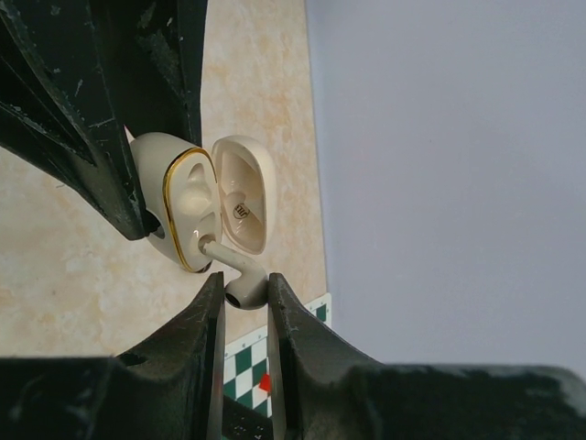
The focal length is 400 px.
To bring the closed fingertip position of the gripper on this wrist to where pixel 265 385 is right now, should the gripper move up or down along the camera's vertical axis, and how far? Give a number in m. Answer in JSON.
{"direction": "down", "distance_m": 0.252}

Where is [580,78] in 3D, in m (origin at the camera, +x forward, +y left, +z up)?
(0.512, -0.351, 0.173)

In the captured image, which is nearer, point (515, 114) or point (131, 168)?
point (131, 168)

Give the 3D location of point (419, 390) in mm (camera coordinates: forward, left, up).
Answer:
(33, -10, -14)

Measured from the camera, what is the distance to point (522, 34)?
0.532 metres

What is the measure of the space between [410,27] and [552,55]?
0.616 feet

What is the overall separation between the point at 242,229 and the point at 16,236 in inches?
11.29

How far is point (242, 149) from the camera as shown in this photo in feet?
0.413

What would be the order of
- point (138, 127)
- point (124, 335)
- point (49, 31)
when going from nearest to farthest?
point (49, 31)
point (138, 127)
point (124, 335)

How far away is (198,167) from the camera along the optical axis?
127 mm

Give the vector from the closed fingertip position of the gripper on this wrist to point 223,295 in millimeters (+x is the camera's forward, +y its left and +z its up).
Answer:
(-32, 4, -1)

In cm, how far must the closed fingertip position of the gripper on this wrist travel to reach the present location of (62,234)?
29.9

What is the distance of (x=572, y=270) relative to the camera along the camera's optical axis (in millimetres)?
573

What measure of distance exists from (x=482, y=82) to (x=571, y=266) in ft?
0.925

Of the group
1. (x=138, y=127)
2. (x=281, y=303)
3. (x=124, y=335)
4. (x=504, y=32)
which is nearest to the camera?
(x=281, y=303)

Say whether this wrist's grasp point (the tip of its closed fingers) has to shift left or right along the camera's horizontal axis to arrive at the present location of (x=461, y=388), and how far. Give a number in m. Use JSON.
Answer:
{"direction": "right", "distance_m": 0.031}

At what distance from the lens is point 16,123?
118mm

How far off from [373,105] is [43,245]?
52.5 centimetres

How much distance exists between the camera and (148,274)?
1.475 ft

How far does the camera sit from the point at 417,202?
2.198ft

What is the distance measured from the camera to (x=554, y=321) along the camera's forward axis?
1.982ft

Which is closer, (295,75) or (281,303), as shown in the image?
(281,303)

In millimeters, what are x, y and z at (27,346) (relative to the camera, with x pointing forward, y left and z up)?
(345, 248, -118)

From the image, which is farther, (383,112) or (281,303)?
(383,112)

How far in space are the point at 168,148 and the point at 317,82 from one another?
24.41 inches

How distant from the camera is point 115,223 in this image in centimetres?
13.8

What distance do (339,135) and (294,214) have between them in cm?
16.5
